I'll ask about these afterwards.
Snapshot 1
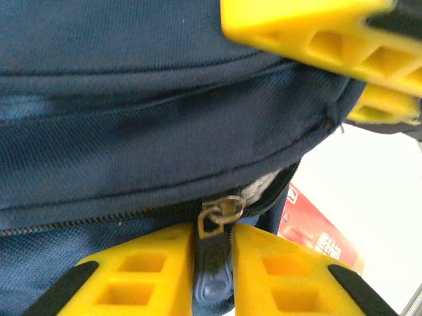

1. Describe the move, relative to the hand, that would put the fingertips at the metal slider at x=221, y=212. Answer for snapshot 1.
0.3 centimeters to the right / 1.8 centimeters up / 0.7 centimeters back
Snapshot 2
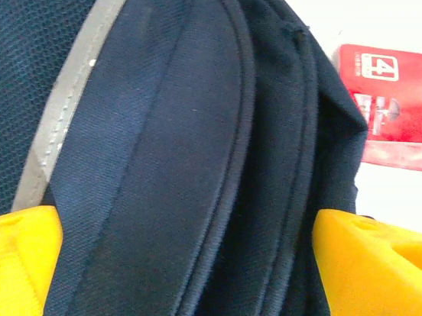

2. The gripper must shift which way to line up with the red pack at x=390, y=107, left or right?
right
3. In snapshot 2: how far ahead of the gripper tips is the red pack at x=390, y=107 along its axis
10.8 centimeters
